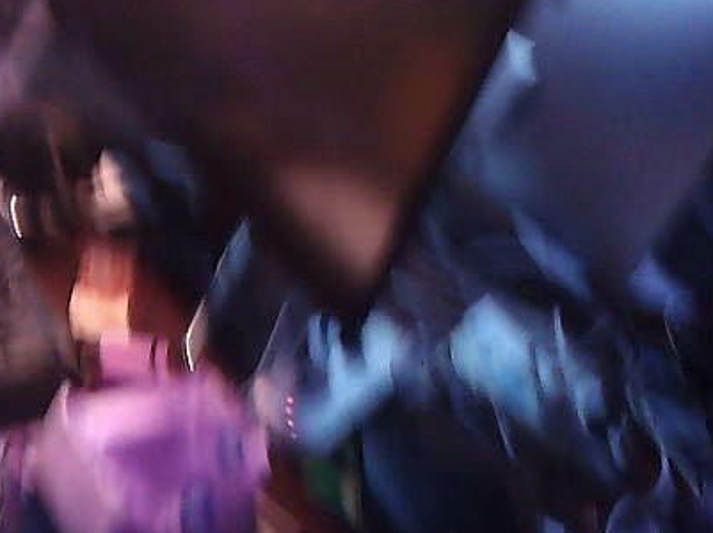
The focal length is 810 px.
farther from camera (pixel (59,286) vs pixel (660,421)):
pixel (660,421)
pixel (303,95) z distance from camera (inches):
26.5
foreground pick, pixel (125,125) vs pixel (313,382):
pixel (313,382)
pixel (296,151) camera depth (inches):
26.9
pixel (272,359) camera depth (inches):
28.6
